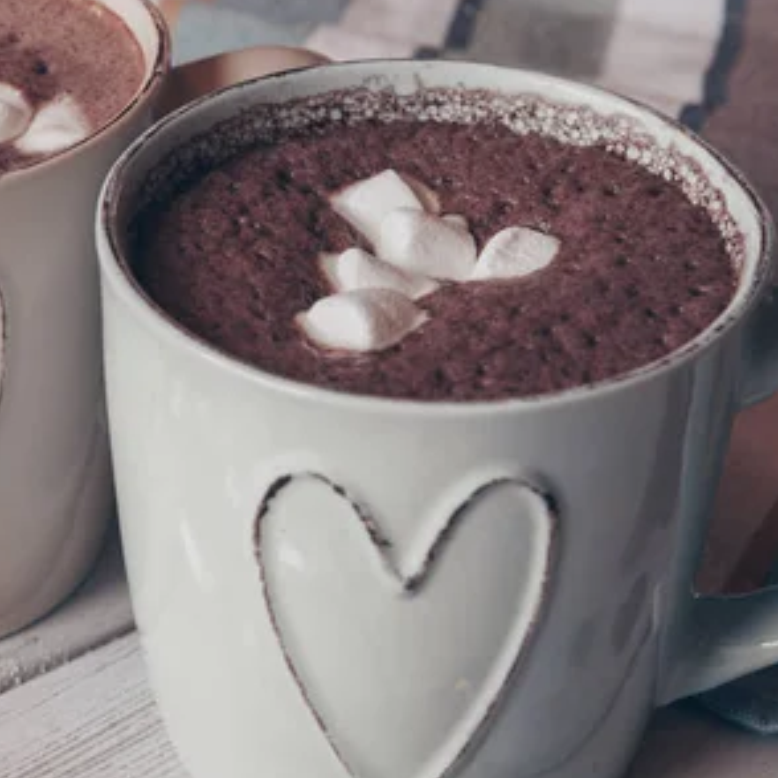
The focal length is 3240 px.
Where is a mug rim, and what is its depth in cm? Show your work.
Position in the image: (382, 403)
Endpoints: (96, 228), (774, 255)
Apparent span = sqrt((774 - 96)**2 + (255 - 228)**2) = 679 px
Actual span ~ 9.0 cm
Depth = focal length * actual span / apparent span = 3240 * 9.0 / 679 = 42.9 cm
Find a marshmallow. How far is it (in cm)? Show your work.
Position in the image: (361, 321)
Endpoints: (300, 326), (424, 313)
Apparent span = sqrt((424 - 300)**2 + (326 - 313)**2) = 125 px
Actual span ~ 1.7 cm
Depth = focal length * actual span / apparent span = 3240 * 1.7 / 125 = 44.1 cm
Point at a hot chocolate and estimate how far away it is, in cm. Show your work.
Position in the image: (432, 252)
Endpoints: (136, 231), (734, 273)
Apparent span = sqrt((734 - 136)**2 + (273 - 231)**2) = 599 px
Actual span ~ 8.3 cm
Depth = focal length * actual span / apparent span = 3240 * 8.3 / 599 = 44.9 cm
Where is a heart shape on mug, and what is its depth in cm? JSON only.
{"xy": [403, 623], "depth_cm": 42.7}
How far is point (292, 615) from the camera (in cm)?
43.1
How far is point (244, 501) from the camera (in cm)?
42.5
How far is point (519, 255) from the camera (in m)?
0.447
